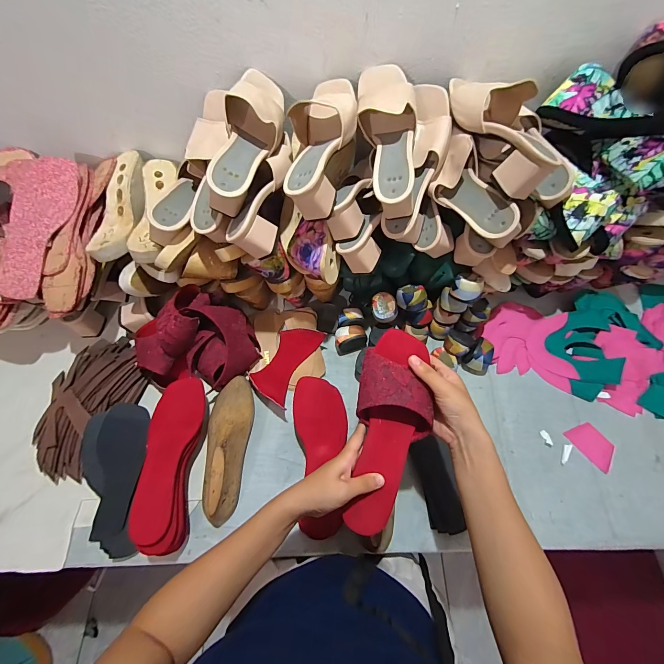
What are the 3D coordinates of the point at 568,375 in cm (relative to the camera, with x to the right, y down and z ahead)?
(46.0, 8.4, 62.7)

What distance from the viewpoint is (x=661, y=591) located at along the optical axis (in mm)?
1083

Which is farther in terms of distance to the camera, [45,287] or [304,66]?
[45,287]

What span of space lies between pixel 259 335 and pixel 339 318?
0.172 m

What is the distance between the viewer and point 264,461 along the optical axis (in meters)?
0.581

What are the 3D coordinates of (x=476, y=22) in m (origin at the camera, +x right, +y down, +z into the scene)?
(0.212, -0.453, 0.472)

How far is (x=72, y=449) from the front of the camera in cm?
56.3

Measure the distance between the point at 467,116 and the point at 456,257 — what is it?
8.32 inches

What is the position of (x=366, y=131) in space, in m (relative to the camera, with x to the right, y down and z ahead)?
(0.055, -0.321, 0.517)

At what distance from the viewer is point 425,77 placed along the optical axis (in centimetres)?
52.4

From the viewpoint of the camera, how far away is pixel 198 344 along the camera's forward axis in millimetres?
598

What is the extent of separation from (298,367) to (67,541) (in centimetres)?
47.9

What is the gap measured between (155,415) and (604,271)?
93.2 cm

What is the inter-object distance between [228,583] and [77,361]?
53.9cm

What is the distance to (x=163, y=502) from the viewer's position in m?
0.476

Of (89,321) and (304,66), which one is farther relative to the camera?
(89,321)

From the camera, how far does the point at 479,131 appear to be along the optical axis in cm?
46.0

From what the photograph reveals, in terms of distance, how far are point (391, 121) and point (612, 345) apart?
1.914ft

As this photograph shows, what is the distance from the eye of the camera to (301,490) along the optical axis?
0.368m

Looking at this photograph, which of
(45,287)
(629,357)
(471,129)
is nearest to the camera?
(471,129)

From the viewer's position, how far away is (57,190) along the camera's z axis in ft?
1.875

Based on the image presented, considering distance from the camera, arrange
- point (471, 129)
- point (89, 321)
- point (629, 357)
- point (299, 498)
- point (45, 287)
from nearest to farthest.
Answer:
point (299, 498) < point (471, 129) < point (45, 287) < point (629, 357) < point (89, 321)

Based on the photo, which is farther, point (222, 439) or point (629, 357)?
point (629, 357)
